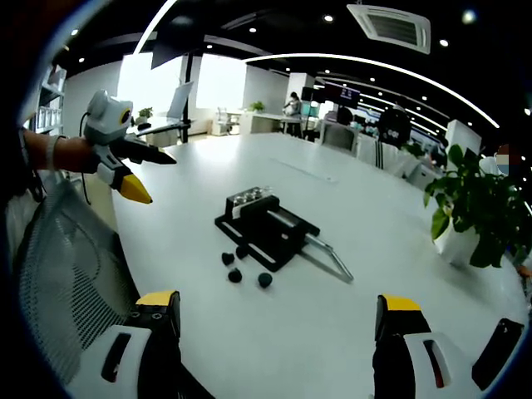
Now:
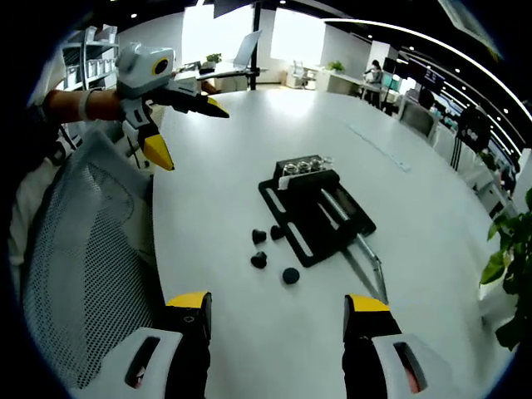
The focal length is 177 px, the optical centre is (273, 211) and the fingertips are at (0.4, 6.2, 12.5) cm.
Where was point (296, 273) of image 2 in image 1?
[269, 276]
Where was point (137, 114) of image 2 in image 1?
[110, 158]
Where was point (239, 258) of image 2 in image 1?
[217, 279]
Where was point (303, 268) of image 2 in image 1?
[272, 273]
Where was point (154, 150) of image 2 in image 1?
[134, 187]
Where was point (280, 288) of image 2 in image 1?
[257, 291]
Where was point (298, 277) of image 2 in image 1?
[271, 279]
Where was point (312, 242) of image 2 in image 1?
[271, 253]
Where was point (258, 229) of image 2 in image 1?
[226, 252]
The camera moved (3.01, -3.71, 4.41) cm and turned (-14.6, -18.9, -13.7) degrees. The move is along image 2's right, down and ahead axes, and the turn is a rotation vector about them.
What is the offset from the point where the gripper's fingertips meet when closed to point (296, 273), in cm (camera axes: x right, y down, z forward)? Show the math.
Match in image 1: (269, 276)
Lens distortion: small
With the camera's turn undone = (269, 276) rotated by (14.6, 18.9, 13.7) degrees = (317, 234)
Shift in y = 234 − 273 = -39 px
Pixels from centre = 234 − 211 = 23 px
Depth = (focal length × move down − pixels from centre × move ahead) ÷ shift = (177 × (-3.71) − 23 × 4.41) ÷ (-39) = (-656.67 − 101.43) ÷ (-39) = -758.1 ÷ (-39) = 19.4 cm
Right of the camera ≈ 2.6 cm
Down from the camera ≈ 7.1 cm
From the fingertips = (right, down, depth) − fingertips = (2.6, 7.1, 19.4) − (0.4, 6.2, 12.5) = (2.2, 0.9, 6.9) cm
Between the fingers? no
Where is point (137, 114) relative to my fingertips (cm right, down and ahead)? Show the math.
Match in image 1: (110, 158)
Lens distortion: too large to triangulate
Estimated depth ≈ 14.5 cm
Right of the camera ≈ -16.9 cm
Down from the camera ≈ -12.1 cm
From the fingertips = (right, down, depth) − fingertips = (-16.9, -12.1, 14.5) − (0.4, 6.2, 12.5) = (-17.3, -18.3, 2.0) cm
Between the fingers? no
